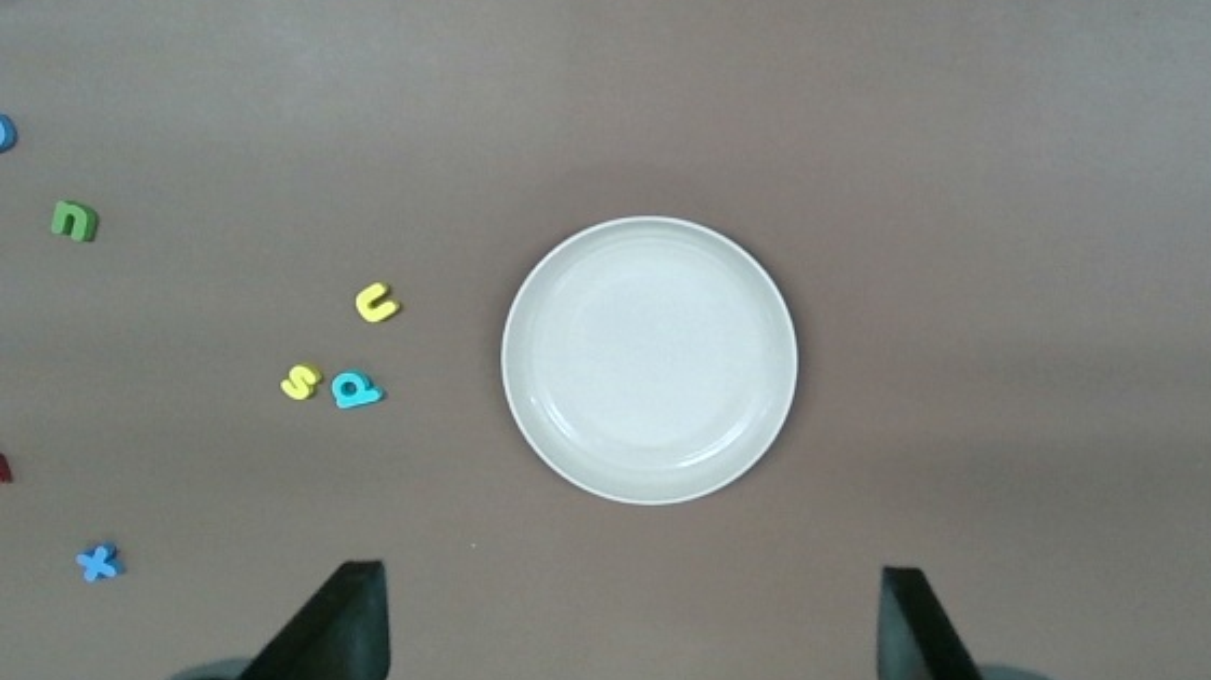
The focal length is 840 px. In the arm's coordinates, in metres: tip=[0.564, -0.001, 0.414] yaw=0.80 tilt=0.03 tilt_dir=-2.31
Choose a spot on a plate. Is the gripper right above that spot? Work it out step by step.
Plate: pixel (650, 337)
Going straight down, the gripper lands at: (694, 299)
Offset right in the image ≈ -0.031 m
Offset up in the image ≈ -0.027 m
Image right, in the arm's axes = (cos(yaw), sin(yaw)) = (cos(0.80), sin(0.80)) = (0.697, 0.717)
Image up, in the arm's axes = (-sin(yaw), cos(yaw)) = (-0.717, 0.697)
Move = offset right · image right + offset up · image up = -0.031 · (0.697, 0.717) + (-0.027) · (-0.717, 0.697) = (-0.002, -0.041) m
New position = tip + move = (0.564, -0.001) + (-0.002, -0.041) = (0.562, -0.042) m
Distance to move = √((-0.002)² + (-0.041)²) = 0.041 m
Lined up (within 0.02 m)? 0.041 ≥ 0.02, so no
